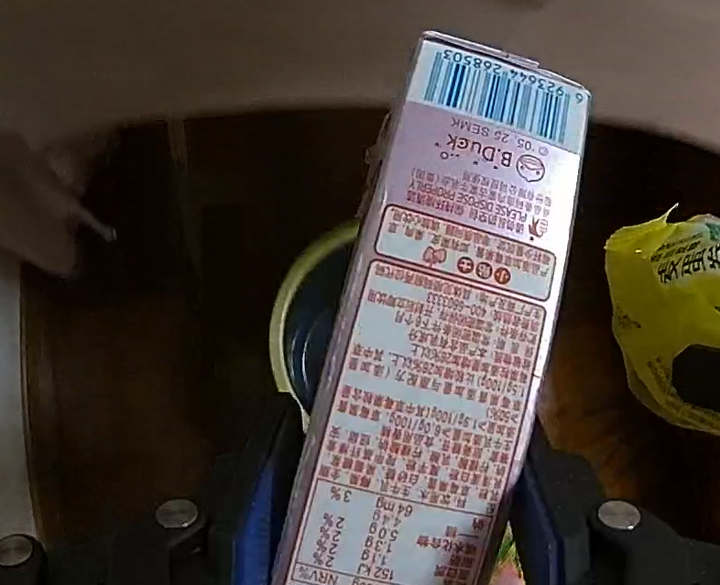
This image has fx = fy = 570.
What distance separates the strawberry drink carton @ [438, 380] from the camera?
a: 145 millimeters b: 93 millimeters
b: 93 millimeters
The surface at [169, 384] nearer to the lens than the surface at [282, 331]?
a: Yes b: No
b: No
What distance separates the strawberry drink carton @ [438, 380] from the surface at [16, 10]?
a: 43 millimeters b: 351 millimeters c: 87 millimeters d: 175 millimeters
d: 175 millimeters
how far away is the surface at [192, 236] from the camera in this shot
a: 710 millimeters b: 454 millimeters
a: 710 millimeters
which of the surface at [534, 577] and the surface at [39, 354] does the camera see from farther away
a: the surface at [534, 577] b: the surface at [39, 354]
b: the surface at [39, 354]
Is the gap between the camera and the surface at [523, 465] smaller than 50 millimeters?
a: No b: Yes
a: No
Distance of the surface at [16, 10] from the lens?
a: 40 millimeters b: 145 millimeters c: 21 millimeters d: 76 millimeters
b: 145 millimeters
